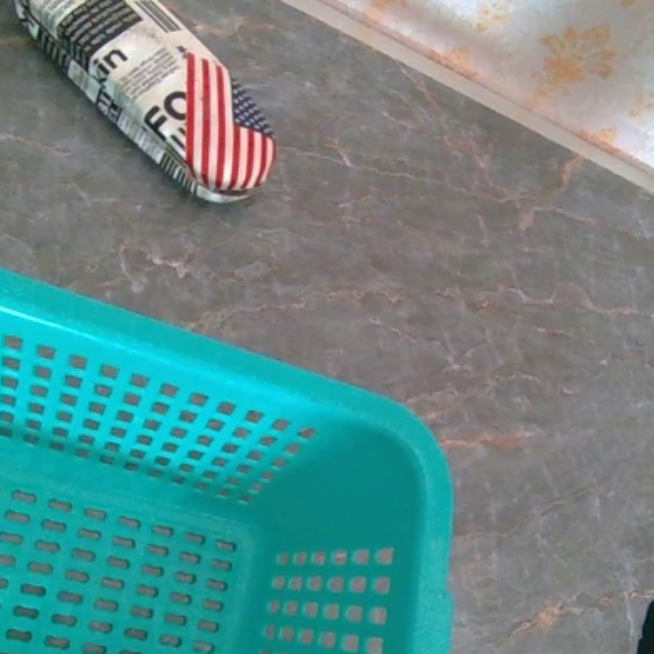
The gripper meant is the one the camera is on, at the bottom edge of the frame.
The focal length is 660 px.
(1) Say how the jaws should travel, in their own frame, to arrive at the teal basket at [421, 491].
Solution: The hand-frame displacement from the fingertips to the teal basket at [421, 491] is 3.8 cm to the right, 6.1 cm down and 12.5 cm forward.
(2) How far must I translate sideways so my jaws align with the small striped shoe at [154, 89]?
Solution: To be in line with the small striped shoe at [154, 89], the fingertips should slide 8.0 cm to the left.
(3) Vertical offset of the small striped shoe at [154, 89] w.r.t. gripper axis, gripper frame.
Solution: In the wrist camera image, the vertical offset of the small striped shoe at [154, 89] from the gripper's pointing line is 6.5 cm up.
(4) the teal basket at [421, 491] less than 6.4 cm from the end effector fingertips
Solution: nope
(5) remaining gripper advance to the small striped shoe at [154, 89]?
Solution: The axial distance from the jaws to the small striped shoe at [154, 89] is 28.9 cm.
